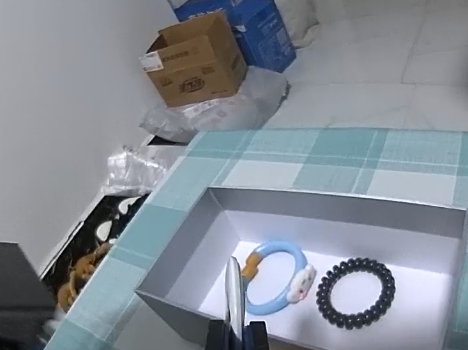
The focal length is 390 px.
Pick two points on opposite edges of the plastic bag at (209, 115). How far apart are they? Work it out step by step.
True span ≈ 45.1 cm
Edges: (160, 136), (287, 83)
Span in the image = √((287 - 160)² + (136 - 83)²) = 138 px
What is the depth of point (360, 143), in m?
0.35
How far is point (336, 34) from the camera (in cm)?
149.0
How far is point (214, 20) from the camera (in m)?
1.06
